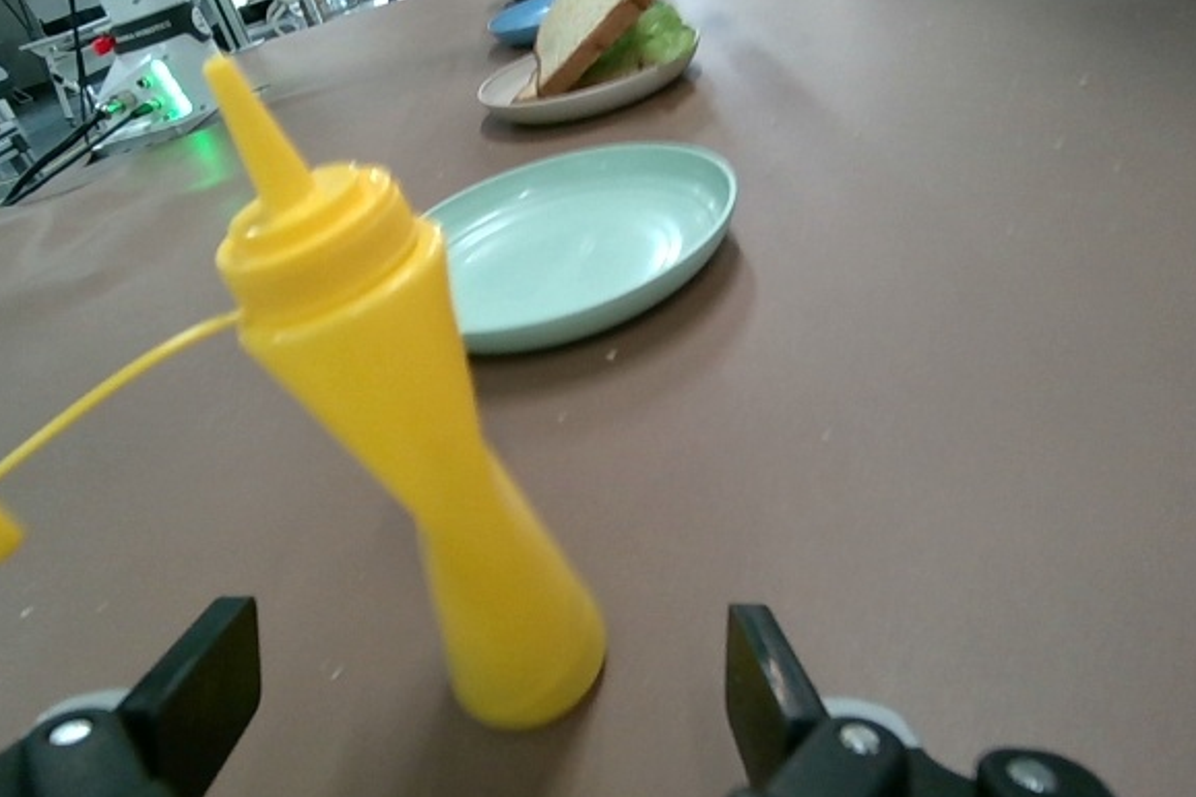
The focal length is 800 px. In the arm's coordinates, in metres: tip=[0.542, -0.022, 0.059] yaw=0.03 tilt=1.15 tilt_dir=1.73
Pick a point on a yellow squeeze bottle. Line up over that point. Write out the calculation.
Yellow squeeze bottle: at (403, 426)
Going straight down, the gripper lands at: (499, 618)
Error right in the image ≈ 0.005 m, ignoring height (the point only appears left of the landing spot because of the viewpoint)
Error up in the image ≈ -0.009 m, ignoring height (the point only appears above the landing spot because of the viewpoint)
Image right, in the arm's axes = (cos(yaw), sin(yaw)) = (cos(0.03), sin(0.03)) = (1.000, 0.030)
Image up, in the arm's axes = (-sin(yaw), cos(yaw)) = (-0.030, 1.000)
Move = error right · image right + error up · image up = 0.005 · (1.000, 0.030) + (-0.009) · (-0.030, 1.000) = (0.005, -0.009) m
Goal = tip + move = (0.542, -0.022) + (0.005, -0.009) = (0.547, -0.031) m
Length of the move = √(0.005² + (-0.009)²) = 0.010 m
Lined up already (within 0.02 m)? 0.010 < 0.02, so yes
